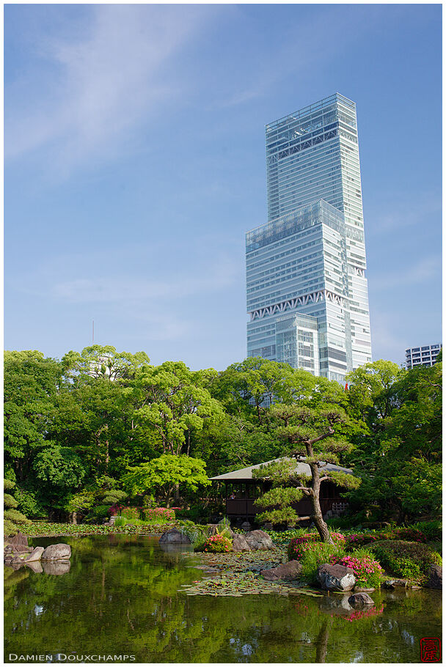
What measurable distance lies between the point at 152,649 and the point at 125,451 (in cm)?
2331

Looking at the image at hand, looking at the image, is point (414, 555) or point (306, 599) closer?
point (306, 599)

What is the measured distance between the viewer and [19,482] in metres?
26.8

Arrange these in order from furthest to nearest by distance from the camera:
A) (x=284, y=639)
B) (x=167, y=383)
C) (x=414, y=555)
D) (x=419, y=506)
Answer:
(x=167, y=383)
(x=419, y=506)
(x=414, y=555)
(x=284, y=639)

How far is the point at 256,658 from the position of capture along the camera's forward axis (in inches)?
238

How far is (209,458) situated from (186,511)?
434cm

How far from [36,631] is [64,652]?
1174mm

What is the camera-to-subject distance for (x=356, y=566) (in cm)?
1028

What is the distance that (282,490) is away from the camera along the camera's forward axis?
41.7ft

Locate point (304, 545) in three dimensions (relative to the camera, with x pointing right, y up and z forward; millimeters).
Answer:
(1961, -5137, 12039)

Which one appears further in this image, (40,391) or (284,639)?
(40,391)

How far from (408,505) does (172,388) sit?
17.0 meters

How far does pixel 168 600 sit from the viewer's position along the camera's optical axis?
9.11 meters

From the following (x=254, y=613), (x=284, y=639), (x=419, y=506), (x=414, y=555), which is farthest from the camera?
(x=419, y=506)

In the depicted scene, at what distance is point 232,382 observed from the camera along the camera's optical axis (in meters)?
33.1

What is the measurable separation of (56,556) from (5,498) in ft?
17.5

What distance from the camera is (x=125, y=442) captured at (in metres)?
29.0

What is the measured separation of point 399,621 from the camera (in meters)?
7.68

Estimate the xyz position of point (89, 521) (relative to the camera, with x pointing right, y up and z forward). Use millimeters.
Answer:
(-7027, -9876, 26125)

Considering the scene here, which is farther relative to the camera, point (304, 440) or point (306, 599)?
point (304, 440)

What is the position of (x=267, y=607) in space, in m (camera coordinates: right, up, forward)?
(0.77, -4.73, 8.59)

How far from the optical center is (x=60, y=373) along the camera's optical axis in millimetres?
32906

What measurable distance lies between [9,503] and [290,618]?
44.1ft
